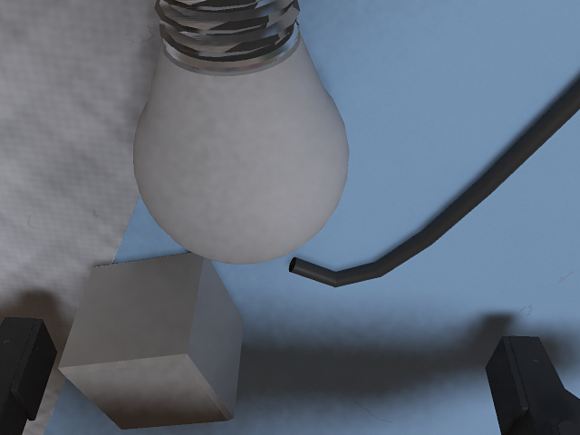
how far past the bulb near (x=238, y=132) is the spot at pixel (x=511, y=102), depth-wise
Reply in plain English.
The depth offset of the spot at pixel (x=511, y=102) relative to the bulb near (x=238, y=132) is 1.1 in.
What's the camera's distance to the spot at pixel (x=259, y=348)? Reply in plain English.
The scene depth at the spot at pixel (x=259, y=348) is 6.0 in.
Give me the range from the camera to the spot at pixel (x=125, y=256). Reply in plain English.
From the viewpoint of this photo, the spot at pixel (x=125, y=256) is 5.0 in away.
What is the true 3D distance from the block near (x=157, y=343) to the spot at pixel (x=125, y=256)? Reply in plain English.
The straight-line distance between the block near (x=157, y=343) and the spot at pixel (x=125, y=256) is 1.0 in.
